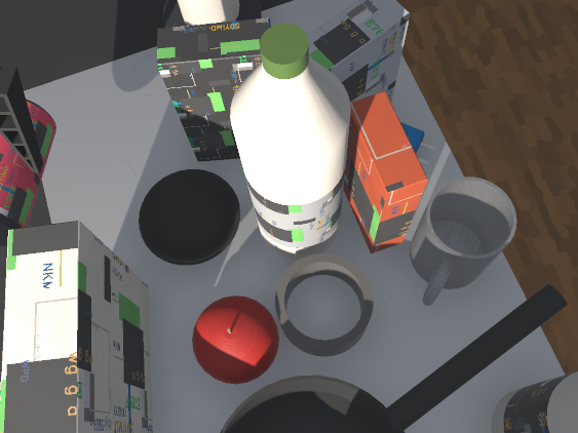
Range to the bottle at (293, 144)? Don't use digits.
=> Forty-two centimetres
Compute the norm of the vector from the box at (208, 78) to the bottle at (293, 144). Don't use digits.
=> Sixteen centimetres
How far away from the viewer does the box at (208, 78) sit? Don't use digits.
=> Fifty-four centimetres
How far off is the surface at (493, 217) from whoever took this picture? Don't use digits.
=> Fifty-nine centimetres
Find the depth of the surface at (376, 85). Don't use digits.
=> Sixty-one centimetres
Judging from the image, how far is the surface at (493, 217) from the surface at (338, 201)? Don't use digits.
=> Fifteen centimetres
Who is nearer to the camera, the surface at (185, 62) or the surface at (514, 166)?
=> The surface at (185, 62)
